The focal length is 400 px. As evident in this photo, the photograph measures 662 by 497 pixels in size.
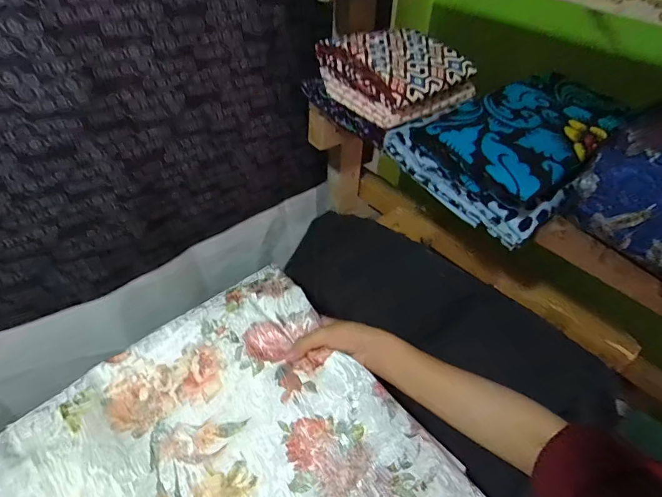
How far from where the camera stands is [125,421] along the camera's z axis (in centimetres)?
43.1

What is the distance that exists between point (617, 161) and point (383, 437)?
0.347 metres

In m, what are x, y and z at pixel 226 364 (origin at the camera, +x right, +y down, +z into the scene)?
(-0.121, 0.134, 0.459)

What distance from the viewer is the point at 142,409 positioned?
443mm

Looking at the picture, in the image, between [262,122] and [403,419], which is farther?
[262,122]

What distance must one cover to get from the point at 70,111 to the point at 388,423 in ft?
1.661

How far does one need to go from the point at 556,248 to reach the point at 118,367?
0.508m

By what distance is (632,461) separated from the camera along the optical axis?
329 millimetres

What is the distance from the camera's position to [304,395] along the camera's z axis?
43.2 cm

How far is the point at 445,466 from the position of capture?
0.403 m

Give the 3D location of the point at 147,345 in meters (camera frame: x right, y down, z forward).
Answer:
(-0.221, 0.117, 0.478)

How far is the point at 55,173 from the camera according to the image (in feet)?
1.641

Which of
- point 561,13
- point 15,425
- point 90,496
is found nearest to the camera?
point 90,496

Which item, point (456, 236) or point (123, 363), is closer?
point (123, 363)

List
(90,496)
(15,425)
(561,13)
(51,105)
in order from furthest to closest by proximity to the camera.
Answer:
1. (561,13)
2. (51,105)
3. (15,425)
4. (90,496)

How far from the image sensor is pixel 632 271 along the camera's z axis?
0.396 meters

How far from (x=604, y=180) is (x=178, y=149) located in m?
0.545

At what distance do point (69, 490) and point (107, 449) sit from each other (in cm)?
4.2

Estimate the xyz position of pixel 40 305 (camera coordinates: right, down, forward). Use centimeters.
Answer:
(-42.7, 8.3, 58.6)

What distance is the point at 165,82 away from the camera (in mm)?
532

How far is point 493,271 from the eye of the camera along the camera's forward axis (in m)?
0.676

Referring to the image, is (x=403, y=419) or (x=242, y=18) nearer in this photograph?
(x=403, y=419)

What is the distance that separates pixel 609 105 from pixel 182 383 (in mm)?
609
